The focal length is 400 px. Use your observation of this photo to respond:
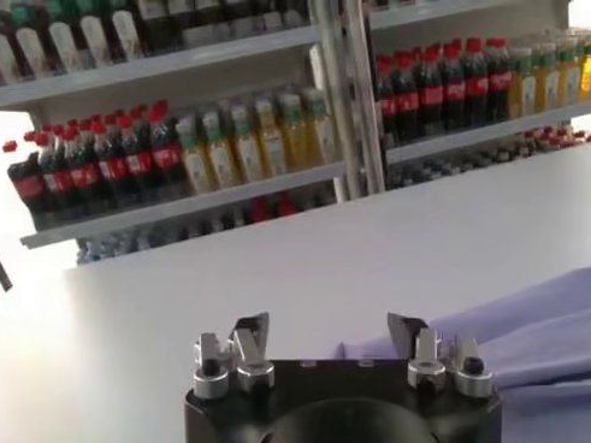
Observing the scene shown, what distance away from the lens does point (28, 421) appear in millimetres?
303

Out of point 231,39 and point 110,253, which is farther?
point 110,253

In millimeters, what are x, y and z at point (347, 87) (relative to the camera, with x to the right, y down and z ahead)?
(132, -341, 1004)

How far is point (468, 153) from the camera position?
1.444 meters

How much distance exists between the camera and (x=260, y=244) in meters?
0.520

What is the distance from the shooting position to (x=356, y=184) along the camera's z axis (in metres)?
1.114

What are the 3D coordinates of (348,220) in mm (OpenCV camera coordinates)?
(72, -1, 537)

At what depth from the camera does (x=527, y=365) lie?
0.255 metres

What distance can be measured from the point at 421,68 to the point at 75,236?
1.058m

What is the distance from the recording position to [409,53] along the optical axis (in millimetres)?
1233

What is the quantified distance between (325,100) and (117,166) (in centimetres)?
58.2

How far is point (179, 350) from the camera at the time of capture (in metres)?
0.348

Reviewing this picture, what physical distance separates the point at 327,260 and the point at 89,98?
118.4 centimetres

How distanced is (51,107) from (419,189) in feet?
4.080

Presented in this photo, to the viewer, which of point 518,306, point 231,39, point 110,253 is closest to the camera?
point 518,306

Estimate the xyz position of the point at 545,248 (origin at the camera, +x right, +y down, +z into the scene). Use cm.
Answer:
(25.0, 2.7, 38.4)

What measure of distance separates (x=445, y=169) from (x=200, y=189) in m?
0.790

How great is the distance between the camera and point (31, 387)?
1.123 feet

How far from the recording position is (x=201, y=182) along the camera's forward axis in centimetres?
108.8

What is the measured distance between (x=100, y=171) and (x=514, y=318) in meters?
1.030

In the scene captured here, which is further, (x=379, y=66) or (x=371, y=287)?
(x=379, y=66)

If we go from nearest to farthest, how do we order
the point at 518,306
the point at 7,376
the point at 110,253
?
the point at 518,306, the point at 7,376, the point at 110,253

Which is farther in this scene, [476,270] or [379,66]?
[379,66]
